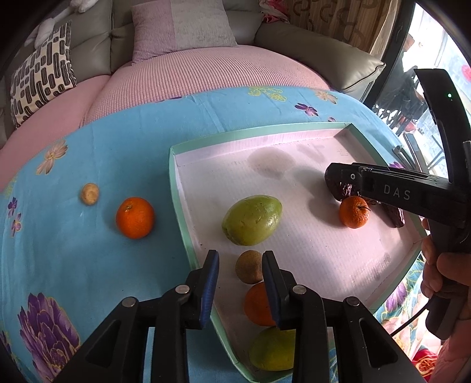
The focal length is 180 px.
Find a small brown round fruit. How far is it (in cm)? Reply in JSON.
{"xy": [249, 267], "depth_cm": 12.9}
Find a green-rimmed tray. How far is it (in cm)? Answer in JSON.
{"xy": [174, 188], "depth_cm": 14.8}
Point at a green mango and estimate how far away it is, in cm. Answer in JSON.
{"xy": [252, 219], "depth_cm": 13.2}
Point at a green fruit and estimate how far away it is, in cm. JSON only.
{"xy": [272, 349], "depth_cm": 9.2}
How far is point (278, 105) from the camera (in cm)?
28.5
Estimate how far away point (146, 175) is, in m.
0.187
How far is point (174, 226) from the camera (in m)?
0.163
